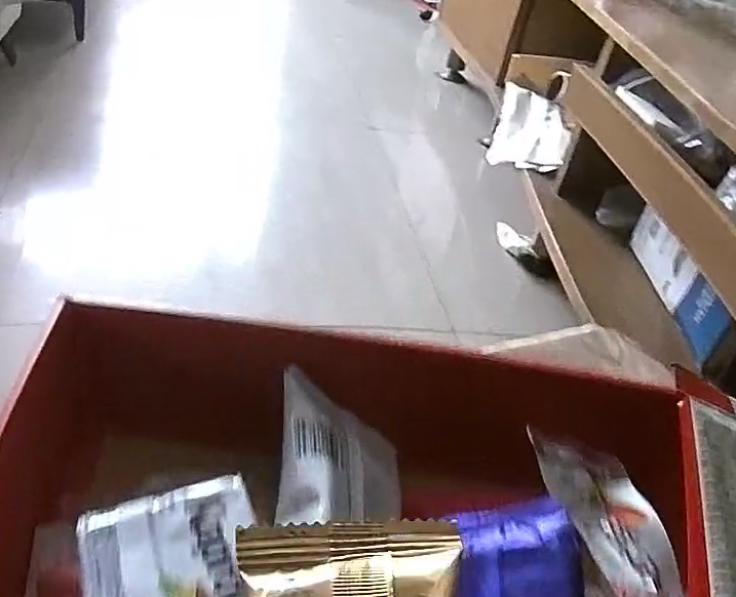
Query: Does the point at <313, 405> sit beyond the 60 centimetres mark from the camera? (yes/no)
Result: no
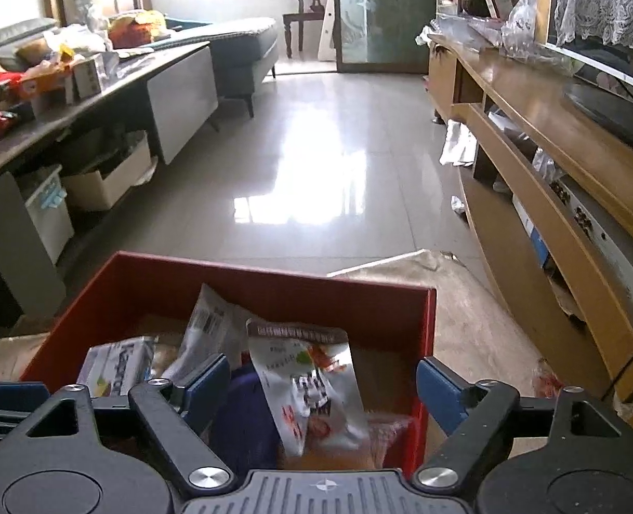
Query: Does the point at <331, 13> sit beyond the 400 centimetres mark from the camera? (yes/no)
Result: no
